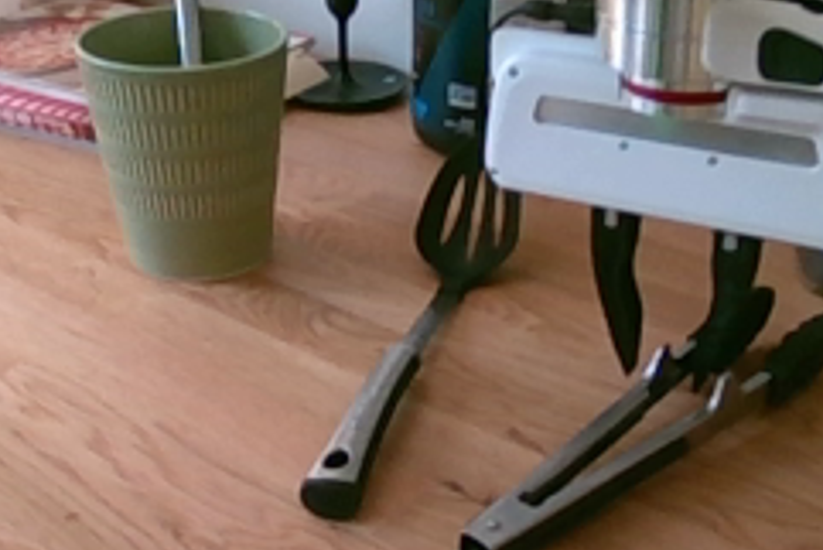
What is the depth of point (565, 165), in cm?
67.4
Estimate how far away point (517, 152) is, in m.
0.685
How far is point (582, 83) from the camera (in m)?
0.649
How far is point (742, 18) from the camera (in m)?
0.577
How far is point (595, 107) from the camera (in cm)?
65.4
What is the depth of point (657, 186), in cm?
65.2
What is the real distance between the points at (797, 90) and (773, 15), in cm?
3.4
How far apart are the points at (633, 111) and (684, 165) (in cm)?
3.6
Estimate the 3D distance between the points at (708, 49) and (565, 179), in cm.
11.4
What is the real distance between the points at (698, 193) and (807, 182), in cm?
5.3
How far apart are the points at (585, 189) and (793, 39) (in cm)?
13.6
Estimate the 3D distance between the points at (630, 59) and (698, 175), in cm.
6.9
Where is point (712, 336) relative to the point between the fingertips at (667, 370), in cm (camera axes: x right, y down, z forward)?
1.6, -1.7, -3.6
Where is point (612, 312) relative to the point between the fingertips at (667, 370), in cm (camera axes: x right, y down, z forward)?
-3.1, -3.0, -1.1
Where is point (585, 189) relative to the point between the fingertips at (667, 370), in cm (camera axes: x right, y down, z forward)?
-4.9, -9.0, -4.2
